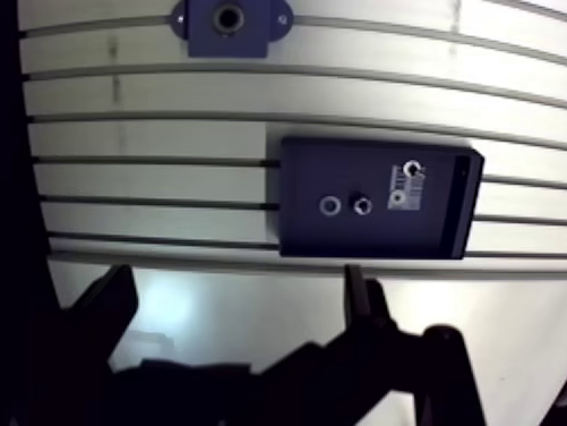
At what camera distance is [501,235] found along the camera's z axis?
0.48 m

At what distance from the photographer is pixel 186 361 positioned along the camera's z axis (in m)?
0.57

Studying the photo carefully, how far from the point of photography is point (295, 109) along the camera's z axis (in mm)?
428

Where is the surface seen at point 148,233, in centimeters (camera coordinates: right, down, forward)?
(-15.9, 2.4, 49.6)

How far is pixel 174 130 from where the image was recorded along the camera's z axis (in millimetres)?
442

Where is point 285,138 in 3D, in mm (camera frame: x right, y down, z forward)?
(2, -74, 434)

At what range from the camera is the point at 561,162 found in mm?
436

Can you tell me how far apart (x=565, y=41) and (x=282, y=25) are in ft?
1.01

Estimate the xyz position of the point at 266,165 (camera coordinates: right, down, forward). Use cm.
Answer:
(-1.8, -5.0, 46.1)

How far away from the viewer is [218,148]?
1.471 feet

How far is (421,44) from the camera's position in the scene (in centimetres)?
39.2

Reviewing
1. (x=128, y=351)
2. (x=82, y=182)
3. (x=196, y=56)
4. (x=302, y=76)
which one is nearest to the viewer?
(x=196, y=56)

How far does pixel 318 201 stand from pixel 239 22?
0.668ft

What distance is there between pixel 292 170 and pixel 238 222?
0.291ft

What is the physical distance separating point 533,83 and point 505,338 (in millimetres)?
354

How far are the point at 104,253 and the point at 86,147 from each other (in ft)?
0.44

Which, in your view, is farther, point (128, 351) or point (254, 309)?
point (128, 351)

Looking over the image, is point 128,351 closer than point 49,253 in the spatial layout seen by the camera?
No

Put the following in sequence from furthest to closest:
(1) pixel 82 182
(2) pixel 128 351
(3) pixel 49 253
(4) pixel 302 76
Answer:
(2) pixel 128 351, (3) pixel 49 253, (1) pixel 82 182, (4) pixel 302 76

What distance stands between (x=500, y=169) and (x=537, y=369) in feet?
1.18

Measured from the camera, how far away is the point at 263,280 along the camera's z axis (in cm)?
50.6

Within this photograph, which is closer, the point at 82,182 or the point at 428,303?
the point at 82,182

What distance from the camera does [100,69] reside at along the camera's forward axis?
16.46 inches
